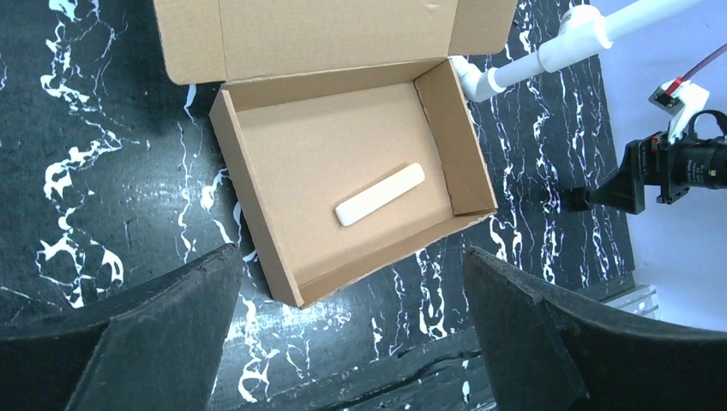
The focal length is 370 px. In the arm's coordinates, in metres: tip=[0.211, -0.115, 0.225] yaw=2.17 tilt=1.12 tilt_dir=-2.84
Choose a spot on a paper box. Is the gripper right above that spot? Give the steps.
Paper box: at (339, 107)
Going straight down, the gripper lands at: (229, 261)
Offset right in the picture ≈ 0.106 m
Offset up in the picture ≈ 0.167 m
Picture right, in the arm's axes = (cos(yaw), sin(yaw)) = (cos(2.17), sin(2.17)) = (-0.564, 0.826)
Picture up, in the arm's axes = (-sin(yaw), cos(yaw)) = (-0.826, -0.564)
Move = offset right * picture right + offset up * picture up = 0.106 * (-0.564, 0.826) + 0.167 * (-0.826, -0.564) = (-0.198, -0.007) m
Goal = tip + move = (0.211, -0.115) + (-0.198, -0.007) = (0.013, -0.122) m
Length of the move = sqrt((-0.198)^2 + (-0.007)^2) = 0.198 m
Lined up (within 0.02 m)? 0.198 >= 0.02, so no
